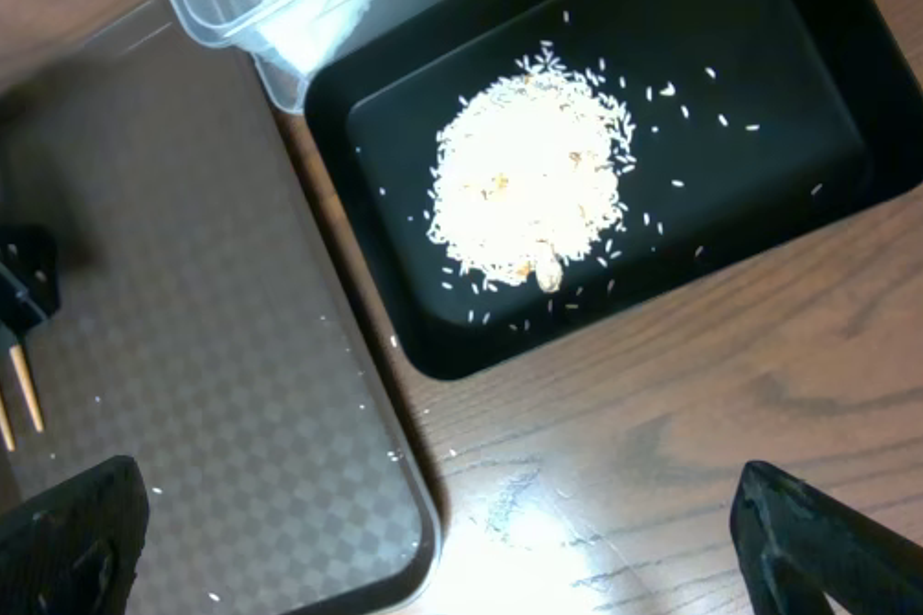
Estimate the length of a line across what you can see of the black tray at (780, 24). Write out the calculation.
Real span ~ 27.5 cm
Edge pixels: (354, 228), (875, 9)
Span in pixels = sqrt((875 - 354)**2 + (228 - 9)**2) = 565 px
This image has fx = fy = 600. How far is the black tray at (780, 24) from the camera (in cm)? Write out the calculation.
Distance = focal length * real span / span in pixels = 600 * 27.5 / 565 = 29.2 cm
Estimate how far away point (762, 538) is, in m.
0.085
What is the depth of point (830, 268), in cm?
30.7
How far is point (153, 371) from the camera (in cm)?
39.6
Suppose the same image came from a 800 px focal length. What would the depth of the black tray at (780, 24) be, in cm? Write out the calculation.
Distance = focal length * real span / span in pixels = 800 * 27.5 / 565 = 38.9 cm
